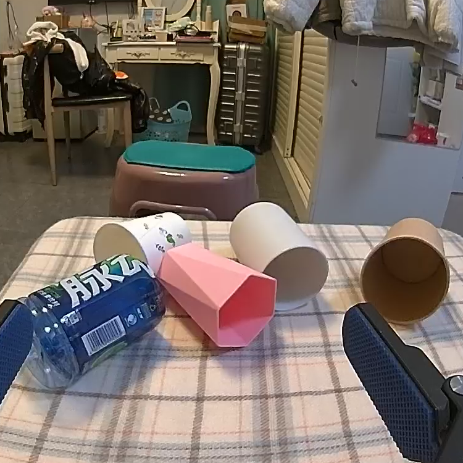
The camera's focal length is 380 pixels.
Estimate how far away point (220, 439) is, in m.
0.21
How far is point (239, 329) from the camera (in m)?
0.29
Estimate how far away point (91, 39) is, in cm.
259.2
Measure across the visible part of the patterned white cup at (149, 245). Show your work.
Real size ≈ 9.9 cm
Endpoints: (94, 255), (192, 238)
Apparent size = √((192 - 94)² + (255 - 238)²) = 99 px
